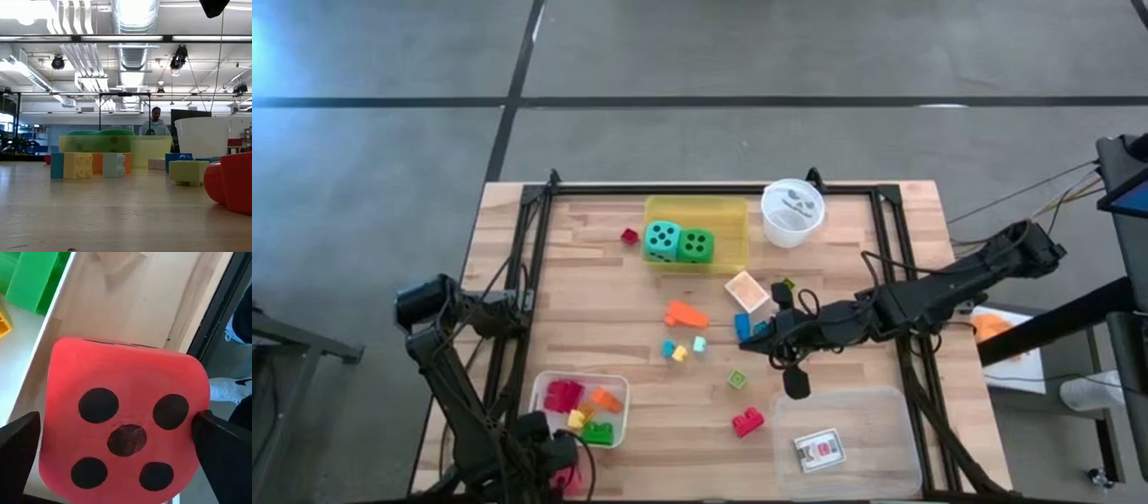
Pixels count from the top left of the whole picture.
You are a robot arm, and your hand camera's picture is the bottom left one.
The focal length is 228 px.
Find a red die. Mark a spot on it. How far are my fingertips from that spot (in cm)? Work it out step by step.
Where the fingertips would meet: at (114, 419), depth: about 11.0 cm
Red die: at (125, 420), depth: about 10.1 cm
Forward = object depth - fingertip depth = 10.1 - 11.0 = -0.9 cm
Right of the fingertips: about 0.4 cm
Down from the fingertips: about -0.1 cm
Total distance = sqrt(forward^2 + right^2 + down^2) = sqrt((-0.9)^2 + 0.4^2 + (-0.1)^2) = 1.0 cm
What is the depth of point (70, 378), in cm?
9.6
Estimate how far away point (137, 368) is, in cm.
9.7
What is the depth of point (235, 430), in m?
0.08
